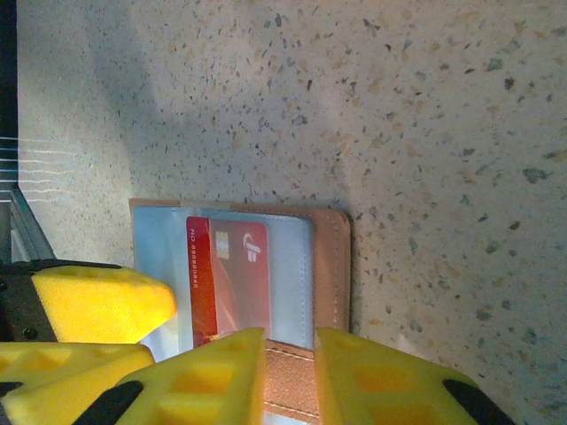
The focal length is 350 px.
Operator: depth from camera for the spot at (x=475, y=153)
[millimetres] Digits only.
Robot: 83
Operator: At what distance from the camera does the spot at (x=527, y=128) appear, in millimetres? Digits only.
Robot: 75
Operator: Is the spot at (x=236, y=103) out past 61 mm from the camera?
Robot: Yes.
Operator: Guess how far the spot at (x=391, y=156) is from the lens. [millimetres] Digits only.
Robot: 98
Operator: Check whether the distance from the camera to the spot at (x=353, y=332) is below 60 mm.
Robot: No.
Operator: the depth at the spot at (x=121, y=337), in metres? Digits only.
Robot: 0.16
